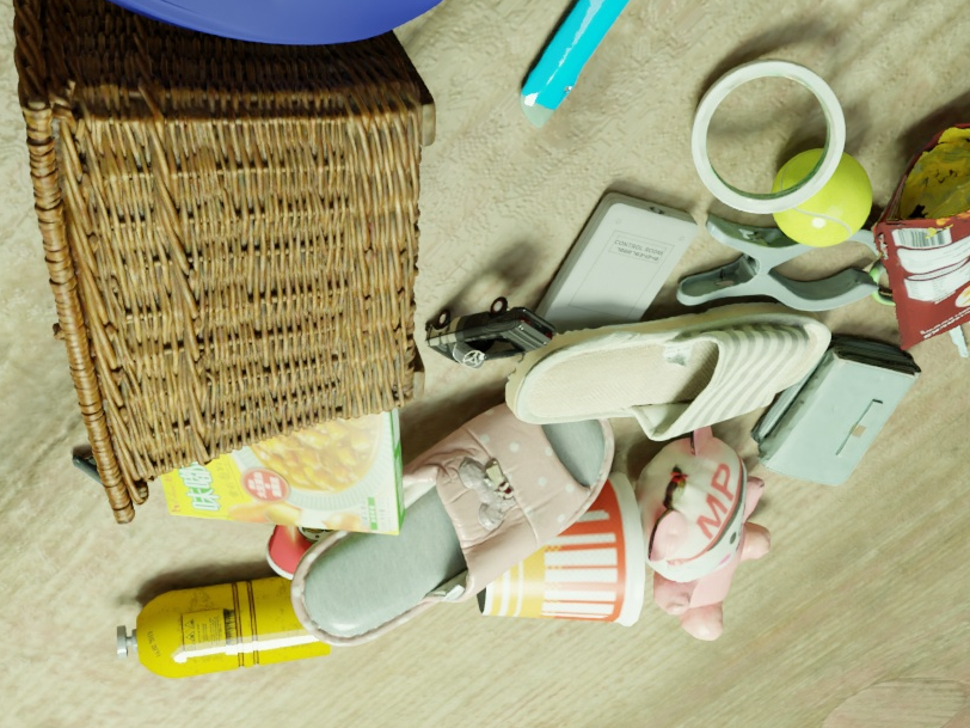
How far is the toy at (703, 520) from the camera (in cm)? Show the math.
Endpoints: (684, 436), (718, 637)
Real size ≈ 17.5 cm
Size in pixels = √((718 − 684)² + (637 − 436)²) = 204 px
Focal length ≈ 1100 px
Depth = focal length × real size ÷ size in pixels = 1100 × 17.5 ÷ 204 = 94.4 cm
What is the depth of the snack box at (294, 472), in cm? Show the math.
Endpoints: (160, 477), (401, 477)
Real size ≈ 16.3 cm
Size in pixels = 401 − 160 = 241 px
Depth = focal length × real size ÷ size in pixels = 1100 × 16.3 ÷ 241 = 74.4 cm
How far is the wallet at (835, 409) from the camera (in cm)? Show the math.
Endpoints: (878, 339), (785, 476)
Real size ≈ 13.8 cm
Size in pixels = √((878 − 785)² + (476 − 339)²) = 166 px
Depth = focal length × real size ÷ size in pixels = 1100 × 13.8 ÷ 166 = 91.4 cm
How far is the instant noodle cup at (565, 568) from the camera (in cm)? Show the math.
Endpoints: (481, 613), (629, 481)
Real size ≈ 16.3 cm
Size in pixels = √((629 − 481)² + (613 − 481)²) = 198 px
Depth = focal length × real size ÷ size in pixels = 1100 × 16.3 ÷ 198 = 90.6 cm
